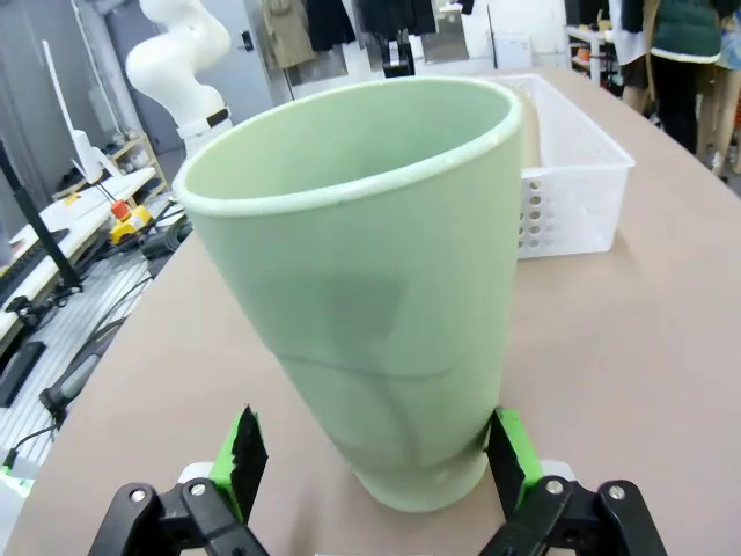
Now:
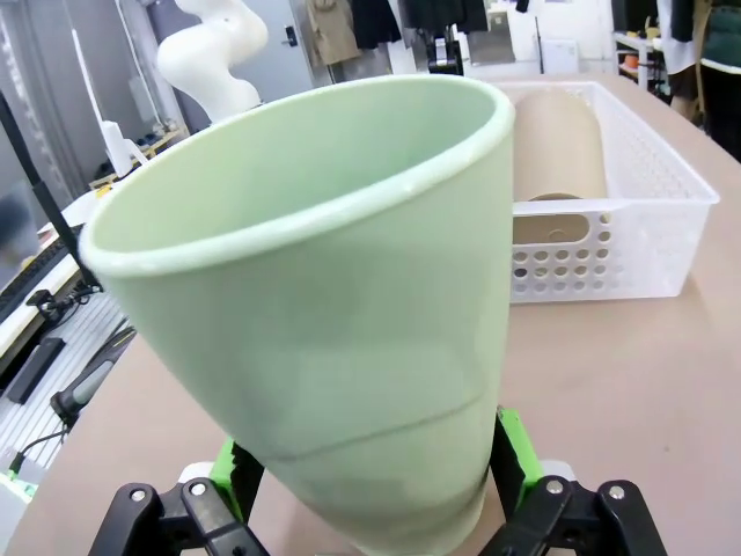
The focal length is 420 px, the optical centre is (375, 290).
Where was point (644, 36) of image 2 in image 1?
[596, 29]
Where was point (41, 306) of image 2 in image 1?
[20, 311]
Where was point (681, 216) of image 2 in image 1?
[601, 179]
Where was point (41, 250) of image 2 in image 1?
[15, 259]
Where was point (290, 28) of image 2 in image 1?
[245, 33]
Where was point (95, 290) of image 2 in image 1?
[74, 291]
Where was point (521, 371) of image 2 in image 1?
hidden
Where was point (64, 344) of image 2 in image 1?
[45, 347]
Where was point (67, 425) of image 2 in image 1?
[56, 420]
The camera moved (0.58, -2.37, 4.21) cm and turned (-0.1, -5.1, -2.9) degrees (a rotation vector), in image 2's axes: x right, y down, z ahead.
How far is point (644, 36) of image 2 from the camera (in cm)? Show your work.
Match in image 1: (596, 29)
Lens distortion: too large to triangulate
Estimated depth ≈ 202.6 cm
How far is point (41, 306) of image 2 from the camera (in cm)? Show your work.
Match in image 1: (20, 311)
Lens distortion: too large to triangulate
Estimated depth ≈ 62.5 cm
